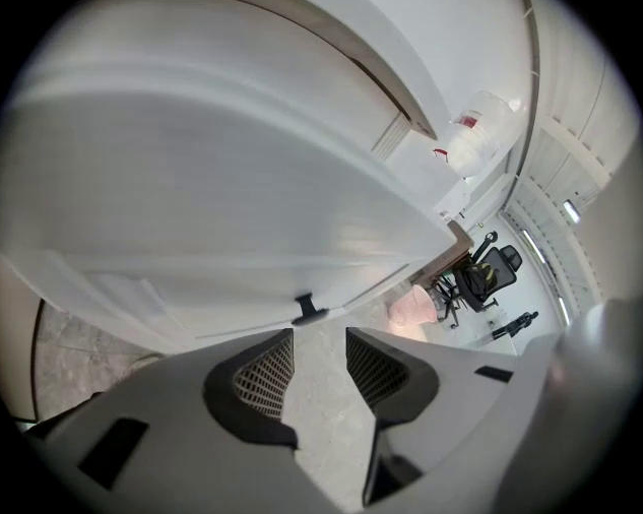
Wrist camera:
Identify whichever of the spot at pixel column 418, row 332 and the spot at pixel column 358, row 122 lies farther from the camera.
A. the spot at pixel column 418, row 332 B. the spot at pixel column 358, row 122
A. the spot at pixel column 418, row 332
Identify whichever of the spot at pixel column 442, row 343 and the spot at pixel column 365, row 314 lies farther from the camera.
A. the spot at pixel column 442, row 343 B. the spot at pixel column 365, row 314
A. the spot at pixel column 442, row 343
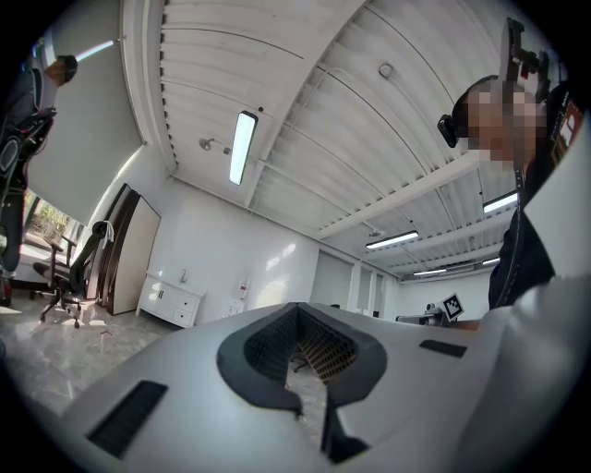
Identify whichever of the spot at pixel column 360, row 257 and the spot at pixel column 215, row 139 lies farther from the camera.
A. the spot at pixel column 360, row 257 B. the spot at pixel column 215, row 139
A. the spot at pixel column 360, row 257
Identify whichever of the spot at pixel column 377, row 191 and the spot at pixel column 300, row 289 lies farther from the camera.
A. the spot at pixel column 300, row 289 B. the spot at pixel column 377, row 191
A. the spot at pixel column 300, row 289
